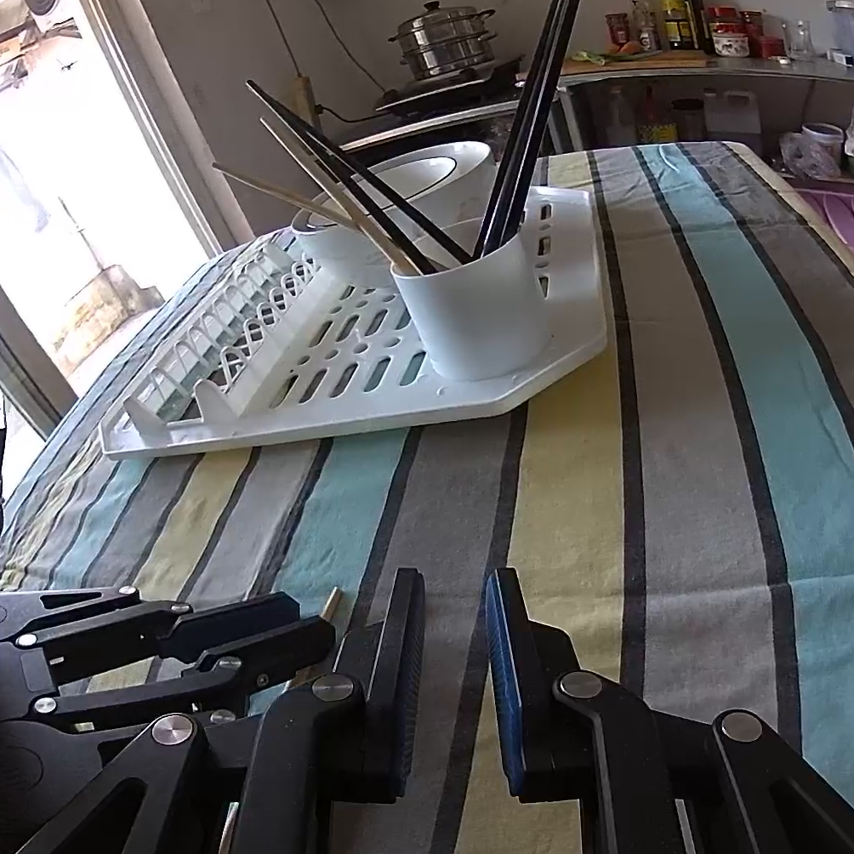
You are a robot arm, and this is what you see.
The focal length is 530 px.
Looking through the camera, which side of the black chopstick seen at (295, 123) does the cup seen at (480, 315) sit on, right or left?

right

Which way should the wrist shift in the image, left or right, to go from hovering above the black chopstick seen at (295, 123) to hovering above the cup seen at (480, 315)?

right

